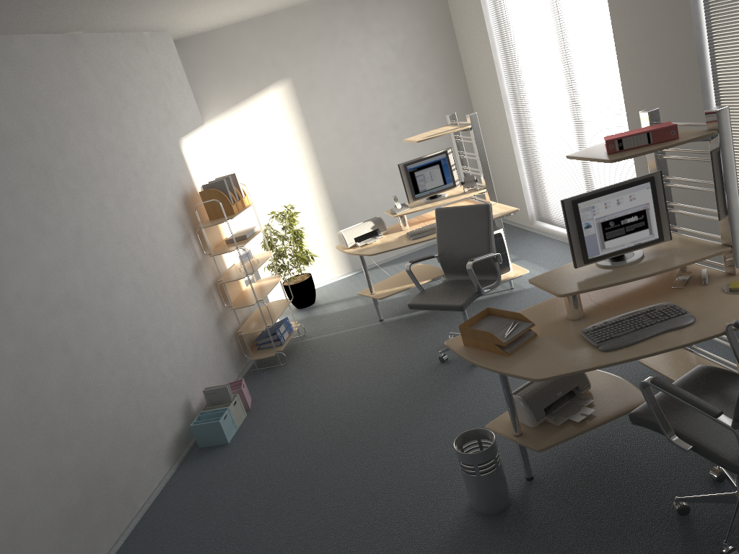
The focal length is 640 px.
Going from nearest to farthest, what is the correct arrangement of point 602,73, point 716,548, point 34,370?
point 716,548 < point 34,370 < point 602,73

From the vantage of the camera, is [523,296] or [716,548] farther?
[523,296]

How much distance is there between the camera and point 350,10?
6896mm

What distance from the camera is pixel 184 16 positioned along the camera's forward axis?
522cm

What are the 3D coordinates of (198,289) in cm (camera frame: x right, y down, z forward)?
(-142, 10, 532)

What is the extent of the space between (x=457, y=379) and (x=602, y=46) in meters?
2.96

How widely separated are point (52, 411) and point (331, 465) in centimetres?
165

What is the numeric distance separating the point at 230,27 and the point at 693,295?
534cm

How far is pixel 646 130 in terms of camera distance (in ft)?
10.3

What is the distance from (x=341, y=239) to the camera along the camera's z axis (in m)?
5.86

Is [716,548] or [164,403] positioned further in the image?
[164,403]

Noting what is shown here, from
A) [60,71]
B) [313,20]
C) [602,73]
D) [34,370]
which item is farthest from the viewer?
[313,20]

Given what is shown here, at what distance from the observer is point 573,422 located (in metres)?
3.22

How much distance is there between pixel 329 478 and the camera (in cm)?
386

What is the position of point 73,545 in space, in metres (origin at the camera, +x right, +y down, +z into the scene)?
(-1.64, 1.49, 3.55)

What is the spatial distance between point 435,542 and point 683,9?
352cm

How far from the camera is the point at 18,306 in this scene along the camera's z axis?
3522 millimetres

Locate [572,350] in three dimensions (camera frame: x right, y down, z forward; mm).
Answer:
(942, 343, 2966)

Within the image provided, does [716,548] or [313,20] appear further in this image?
[313,20]

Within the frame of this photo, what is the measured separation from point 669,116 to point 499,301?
78.3 inches

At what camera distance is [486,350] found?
10.5 ft

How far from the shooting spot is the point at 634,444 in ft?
11.0

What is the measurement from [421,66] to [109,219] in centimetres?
420
